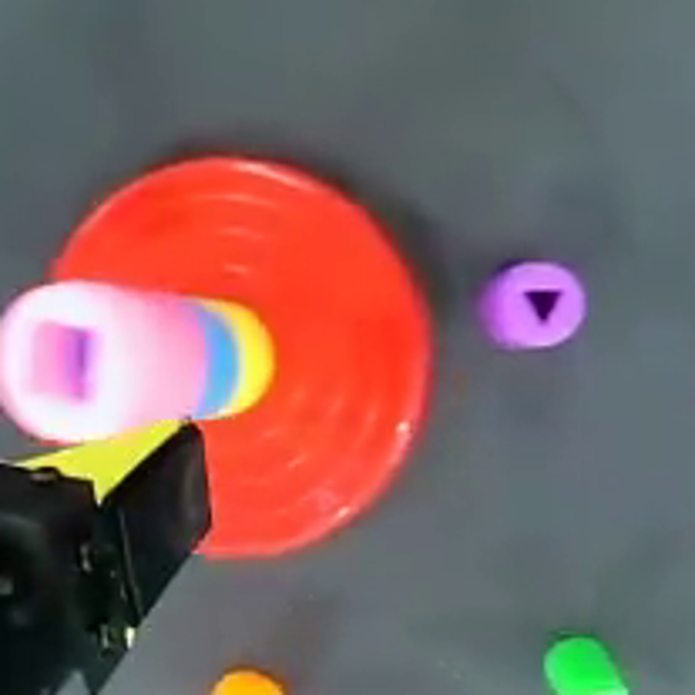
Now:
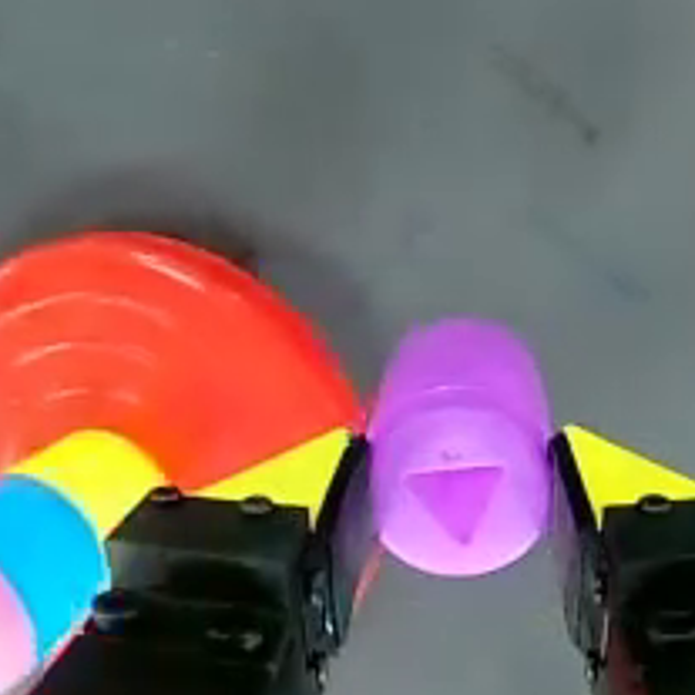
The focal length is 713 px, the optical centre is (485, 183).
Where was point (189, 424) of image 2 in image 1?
[304, 301]
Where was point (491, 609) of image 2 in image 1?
[507, 490]
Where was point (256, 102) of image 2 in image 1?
[375, 84]
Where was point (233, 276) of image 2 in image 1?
[348, 201]
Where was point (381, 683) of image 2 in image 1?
[409, 554]
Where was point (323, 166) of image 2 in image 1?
[421, 134]
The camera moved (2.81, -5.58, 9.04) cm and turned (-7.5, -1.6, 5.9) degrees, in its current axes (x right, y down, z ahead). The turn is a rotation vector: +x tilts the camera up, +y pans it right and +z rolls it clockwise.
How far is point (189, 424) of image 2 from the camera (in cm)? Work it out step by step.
Match in image 1: (304, 301)
Lens distortion: too large to triangulate
Estimated depth ≈ 19.4 cm
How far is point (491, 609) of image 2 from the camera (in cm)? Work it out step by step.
Match in image 1: (507, 490)
Lens distortion: too large to triangulate
Estimated depth ≈ 21.8 cm
